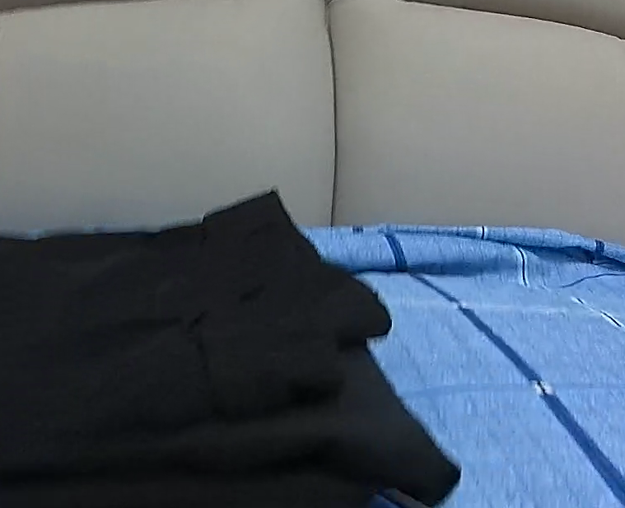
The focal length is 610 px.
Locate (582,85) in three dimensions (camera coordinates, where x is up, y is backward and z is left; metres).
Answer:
(0.160, -0.519, -0.255)

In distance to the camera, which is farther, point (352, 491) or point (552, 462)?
point (552, 462)

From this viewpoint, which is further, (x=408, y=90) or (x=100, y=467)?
(x=408, y=90)

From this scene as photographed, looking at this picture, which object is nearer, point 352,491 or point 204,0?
point 352,491

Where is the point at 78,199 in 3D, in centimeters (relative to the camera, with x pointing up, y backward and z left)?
(4.8, -47.9, 18.9)

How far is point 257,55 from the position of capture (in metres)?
0.515

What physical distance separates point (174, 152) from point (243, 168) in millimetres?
58

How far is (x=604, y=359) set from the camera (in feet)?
0.968

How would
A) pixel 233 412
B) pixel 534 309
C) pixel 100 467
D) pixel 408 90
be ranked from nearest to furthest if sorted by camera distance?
pixel 100 467, pixel 233 412, pixel 534 309, pixel 408 90

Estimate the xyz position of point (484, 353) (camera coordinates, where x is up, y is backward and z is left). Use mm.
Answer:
(-46, -295, -86)

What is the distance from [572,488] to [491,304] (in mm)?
187

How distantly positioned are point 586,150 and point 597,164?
0.050 ft

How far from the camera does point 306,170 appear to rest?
0.516 m

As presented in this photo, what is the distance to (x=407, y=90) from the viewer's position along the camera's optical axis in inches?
20.61

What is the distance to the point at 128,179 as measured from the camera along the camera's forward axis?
48.4 cm

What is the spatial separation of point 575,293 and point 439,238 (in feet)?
0.383

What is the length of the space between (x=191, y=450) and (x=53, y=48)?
0.442m

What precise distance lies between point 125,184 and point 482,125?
30.6cm

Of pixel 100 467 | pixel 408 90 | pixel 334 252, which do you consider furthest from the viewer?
pixel 408 90

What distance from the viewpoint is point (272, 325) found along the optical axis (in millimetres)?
219

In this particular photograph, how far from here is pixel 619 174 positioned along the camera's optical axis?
0.509 meters

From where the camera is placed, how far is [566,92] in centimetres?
51.8

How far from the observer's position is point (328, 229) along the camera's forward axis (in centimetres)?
49.2
